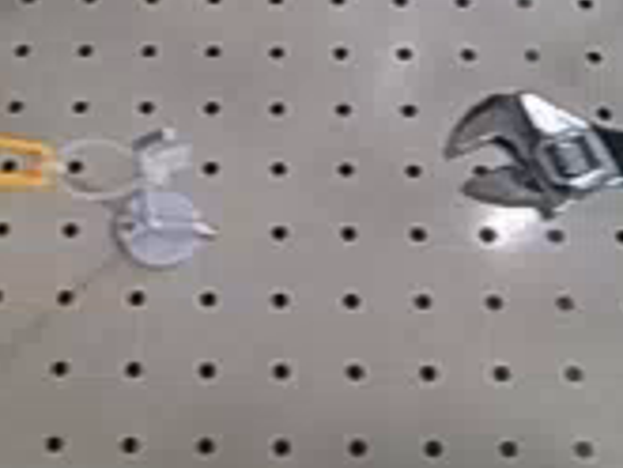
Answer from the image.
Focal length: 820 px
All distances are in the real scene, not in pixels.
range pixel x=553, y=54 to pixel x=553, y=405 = 159 millimeters
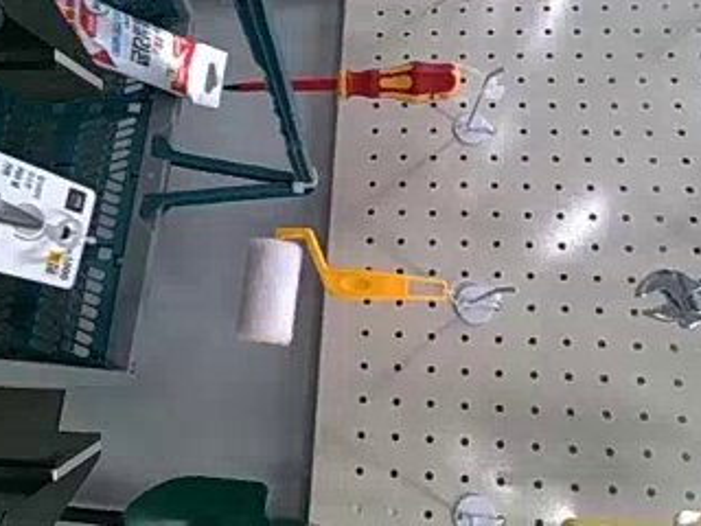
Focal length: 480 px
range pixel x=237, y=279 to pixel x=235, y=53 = 272 millimeters
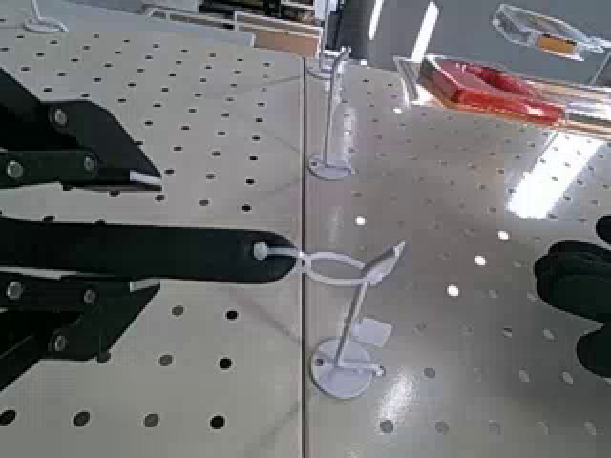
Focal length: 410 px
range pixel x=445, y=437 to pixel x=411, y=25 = 3131 millimeters
